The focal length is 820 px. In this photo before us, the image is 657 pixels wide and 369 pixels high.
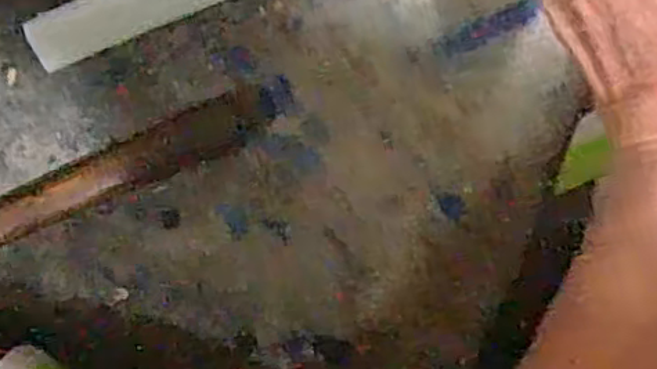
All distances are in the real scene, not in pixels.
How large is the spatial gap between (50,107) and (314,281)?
20.0 cm

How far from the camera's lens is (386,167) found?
533 mm

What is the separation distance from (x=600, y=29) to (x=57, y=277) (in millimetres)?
335

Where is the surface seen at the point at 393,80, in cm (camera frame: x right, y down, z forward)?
(3.9, -6.5, 53.6)

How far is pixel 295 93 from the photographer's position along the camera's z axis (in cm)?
52.4

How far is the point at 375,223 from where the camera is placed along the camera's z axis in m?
0.531

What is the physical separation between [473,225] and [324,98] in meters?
0.123

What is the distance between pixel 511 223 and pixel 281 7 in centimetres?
19.7

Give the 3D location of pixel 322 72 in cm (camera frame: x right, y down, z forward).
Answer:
(-0.5, -7.0, 52.8)

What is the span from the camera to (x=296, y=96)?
52.4 centimetres

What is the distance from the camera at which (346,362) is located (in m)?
0.522

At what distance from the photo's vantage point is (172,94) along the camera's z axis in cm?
51.0

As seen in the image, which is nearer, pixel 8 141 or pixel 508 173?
pixel 8 141

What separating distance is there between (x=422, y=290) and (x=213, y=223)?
0.452ft

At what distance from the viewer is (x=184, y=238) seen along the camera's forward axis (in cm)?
51.6

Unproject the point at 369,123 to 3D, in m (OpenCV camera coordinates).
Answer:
(0.024, -0.038, 0.533)

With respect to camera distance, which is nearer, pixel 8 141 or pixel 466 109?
pixel 8 141

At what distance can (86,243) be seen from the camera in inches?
19.66

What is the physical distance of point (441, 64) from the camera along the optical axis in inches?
21.20
